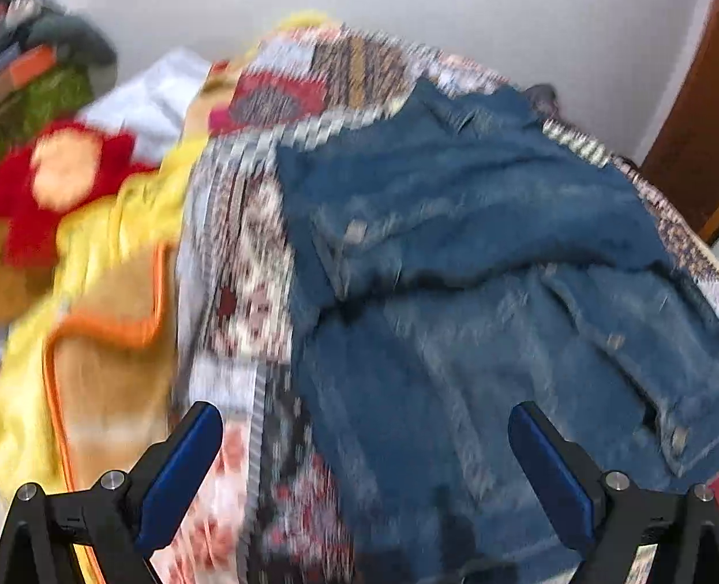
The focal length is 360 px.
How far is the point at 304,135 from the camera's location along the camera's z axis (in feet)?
1.33

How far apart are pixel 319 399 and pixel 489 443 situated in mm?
124

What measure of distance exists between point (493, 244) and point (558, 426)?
0.562 feet

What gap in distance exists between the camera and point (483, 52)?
1.30 metres

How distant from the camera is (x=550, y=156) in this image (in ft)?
1.27

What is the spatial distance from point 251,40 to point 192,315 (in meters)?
1.45

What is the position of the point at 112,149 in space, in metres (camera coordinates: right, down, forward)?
(-0.389, -0.229, 0.425)

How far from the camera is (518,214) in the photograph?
307mm

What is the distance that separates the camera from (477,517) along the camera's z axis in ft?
0.52

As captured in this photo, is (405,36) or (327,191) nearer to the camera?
(327,191)

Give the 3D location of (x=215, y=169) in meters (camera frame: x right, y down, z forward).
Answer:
(-0.161, -0.138, 0.357)

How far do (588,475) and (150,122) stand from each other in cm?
80.7

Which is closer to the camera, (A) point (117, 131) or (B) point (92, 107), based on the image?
(A) point (117, 131)

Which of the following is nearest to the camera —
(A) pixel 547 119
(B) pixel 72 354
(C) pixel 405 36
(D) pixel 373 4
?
(B) pixel 72 354

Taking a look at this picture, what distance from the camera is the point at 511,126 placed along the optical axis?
0.40 metres

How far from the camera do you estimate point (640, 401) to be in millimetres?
176

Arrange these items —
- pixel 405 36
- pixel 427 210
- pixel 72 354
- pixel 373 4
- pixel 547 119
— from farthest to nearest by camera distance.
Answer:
pixel 405 36, pixel 373 4, pixel 547 119, pixel 427 210, pixel 72 354

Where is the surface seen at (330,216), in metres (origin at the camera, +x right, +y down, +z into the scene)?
(-0.025, -0.067, 0.309)

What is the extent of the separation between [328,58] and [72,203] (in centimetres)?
51.5

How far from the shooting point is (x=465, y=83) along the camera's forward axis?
0.64 meters

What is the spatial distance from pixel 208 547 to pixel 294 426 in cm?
11.7

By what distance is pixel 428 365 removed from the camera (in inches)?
9.26
